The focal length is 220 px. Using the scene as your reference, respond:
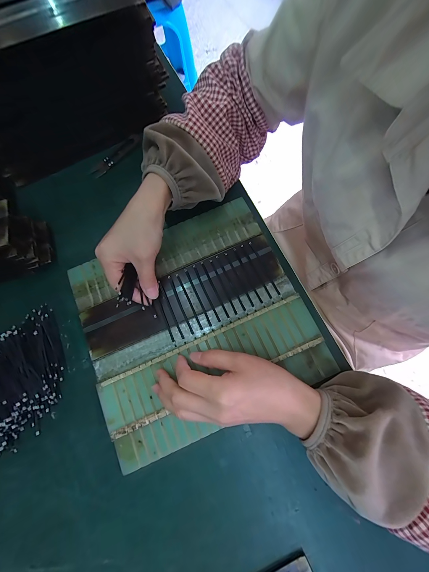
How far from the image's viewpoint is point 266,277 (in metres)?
0.287

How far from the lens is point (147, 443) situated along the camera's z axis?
9.63 inches

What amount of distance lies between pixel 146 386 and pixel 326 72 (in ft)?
1.184

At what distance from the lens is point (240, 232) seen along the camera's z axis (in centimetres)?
30.5

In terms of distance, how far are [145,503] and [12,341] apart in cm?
24.1

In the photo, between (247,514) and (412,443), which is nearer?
(412,443)

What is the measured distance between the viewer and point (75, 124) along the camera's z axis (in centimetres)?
32.1

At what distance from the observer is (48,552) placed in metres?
0.226

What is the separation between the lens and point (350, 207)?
208 millimetres

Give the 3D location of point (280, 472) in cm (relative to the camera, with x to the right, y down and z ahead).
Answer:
(7.1, 20.2, 23.6)

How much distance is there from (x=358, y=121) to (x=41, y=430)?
44.7 cm

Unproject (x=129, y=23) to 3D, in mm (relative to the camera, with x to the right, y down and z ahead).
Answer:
(-97, -299, 248)

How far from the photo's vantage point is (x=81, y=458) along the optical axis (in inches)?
9.81

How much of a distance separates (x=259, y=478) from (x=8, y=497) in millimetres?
278

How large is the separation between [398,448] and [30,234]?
449 mm

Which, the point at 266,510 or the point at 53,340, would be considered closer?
the point at 266,510

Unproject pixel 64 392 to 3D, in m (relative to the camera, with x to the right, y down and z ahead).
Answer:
(-0.183, 0.129, 0.265)

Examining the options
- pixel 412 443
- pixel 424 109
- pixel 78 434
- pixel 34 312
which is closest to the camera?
pixel 424 109

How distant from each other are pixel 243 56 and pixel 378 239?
0.258 metres

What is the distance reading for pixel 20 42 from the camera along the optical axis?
0.230 metres

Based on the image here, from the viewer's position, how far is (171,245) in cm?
30.4

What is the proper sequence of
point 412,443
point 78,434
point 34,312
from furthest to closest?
1. point 34,312
2. point 78,434
3. point 412,443

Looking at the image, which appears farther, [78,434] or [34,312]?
[34,312]
